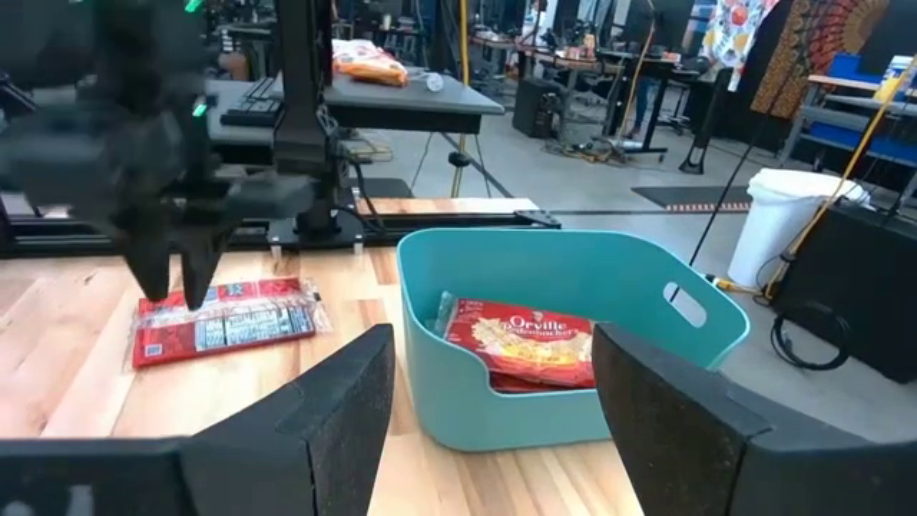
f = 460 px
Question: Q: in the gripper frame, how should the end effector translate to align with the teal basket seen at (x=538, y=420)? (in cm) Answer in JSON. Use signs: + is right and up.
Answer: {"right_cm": 5.2, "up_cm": -18.1}

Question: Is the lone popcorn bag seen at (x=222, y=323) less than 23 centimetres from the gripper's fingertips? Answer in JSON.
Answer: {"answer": false}

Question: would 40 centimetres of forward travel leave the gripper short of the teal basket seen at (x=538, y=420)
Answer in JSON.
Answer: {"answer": false}

